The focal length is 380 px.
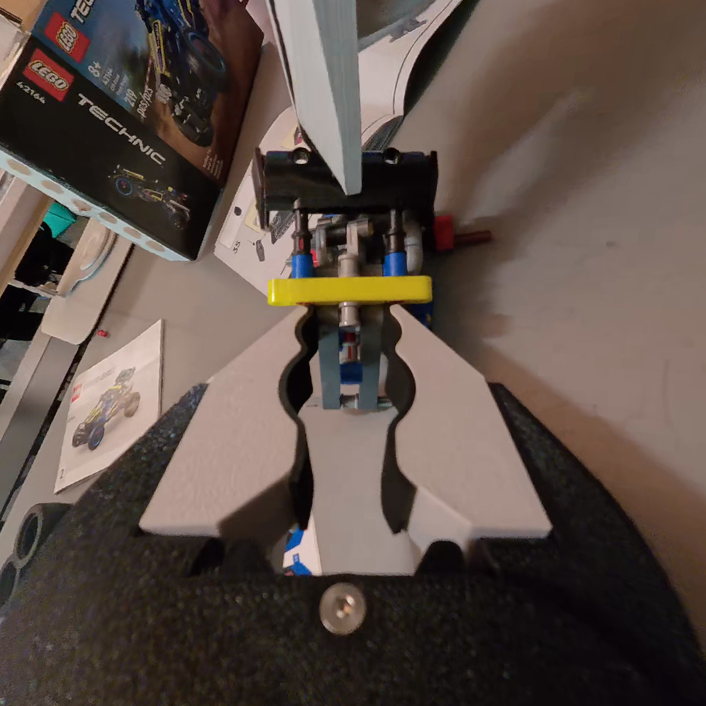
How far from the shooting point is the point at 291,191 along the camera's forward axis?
13.0cm

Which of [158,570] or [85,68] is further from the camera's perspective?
[85,68]

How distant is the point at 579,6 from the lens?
183 millimetres

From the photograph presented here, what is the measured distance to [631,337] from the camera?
0.426ft

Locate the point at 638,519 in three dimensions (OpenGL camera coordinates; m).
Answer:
(0.084, -0.049, -0.115)

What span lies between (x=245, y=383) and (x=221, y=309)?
19.1 cm

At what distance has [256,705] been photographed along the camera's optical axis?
0.139 feet

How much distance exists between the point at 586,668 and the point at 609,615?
12 mm

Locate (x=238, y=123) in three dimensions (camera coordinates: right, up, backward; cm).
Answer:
(-10.4, 20.8, -33.9)

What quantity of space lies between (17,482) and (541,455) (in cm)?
48.5

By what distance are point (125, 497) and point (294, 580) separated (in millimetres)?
36

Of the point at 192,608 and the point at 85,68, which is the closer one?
the point at 192,608

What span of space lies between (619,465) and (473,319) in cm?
7.2

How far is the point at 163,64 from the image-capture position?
278 mm

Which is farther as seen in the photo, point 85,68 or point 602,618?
point 85,68

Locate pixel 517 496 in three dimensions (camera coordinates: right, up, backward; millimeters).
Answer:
(29, -26, -70)

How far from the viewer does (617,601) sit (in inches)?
2.19

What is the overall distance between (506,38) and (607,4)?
0.148 ft

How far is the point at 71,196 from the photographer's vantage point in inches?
9.46

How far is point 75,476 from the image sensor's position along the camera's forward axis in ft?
0.975

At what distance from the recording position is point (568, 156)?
16.2cm
